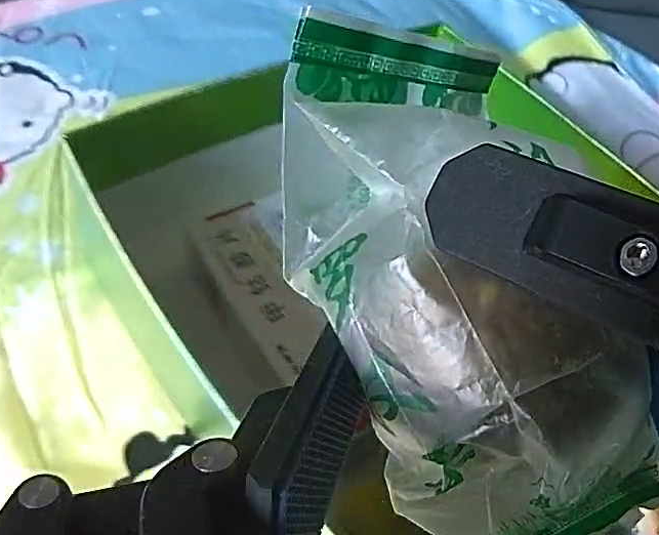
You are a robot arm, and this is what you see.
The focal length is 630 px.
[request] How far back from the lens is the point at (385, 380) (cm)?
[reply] approximately 10 cm
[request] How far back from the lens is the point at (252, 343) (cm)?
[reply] approximately 23 cm
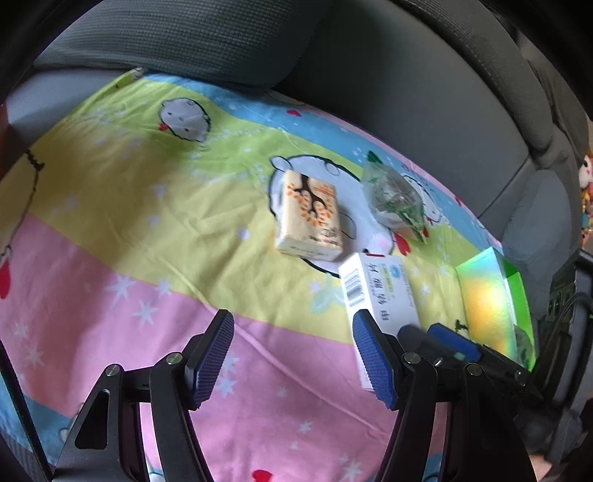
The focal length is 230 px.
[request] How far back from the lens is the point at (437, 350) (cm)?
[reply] approximately 11 cm
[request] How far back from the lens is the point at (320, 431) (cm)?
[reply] approximately 13 cm
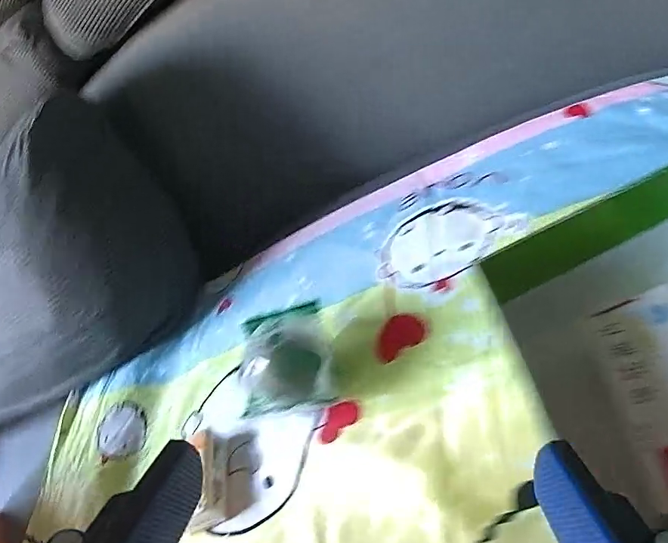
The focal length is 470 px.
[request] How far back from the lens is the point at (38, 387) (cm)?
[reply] approximately 56 cm
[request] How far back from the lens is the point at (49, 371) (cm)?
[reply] approximately 54 cm
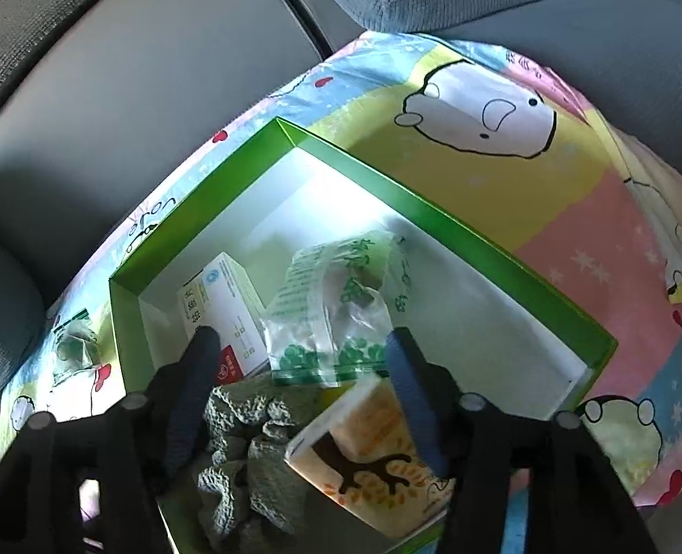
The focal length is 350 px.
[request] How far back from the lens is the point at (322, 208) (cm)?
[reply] approximately 28 cm
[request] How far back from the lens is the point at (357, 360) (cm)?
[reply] approximately 15 cm
